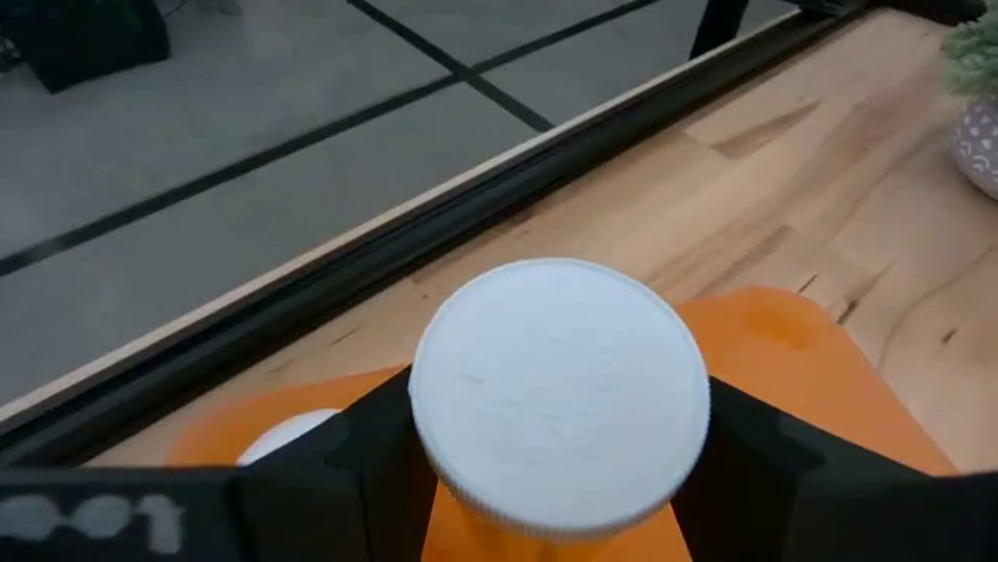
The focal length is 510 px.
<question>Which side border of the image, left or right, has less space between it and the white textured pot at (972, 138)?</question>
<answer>right</answer>
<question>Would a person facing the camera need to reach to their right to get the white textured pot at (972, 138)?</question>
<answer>no</answer>
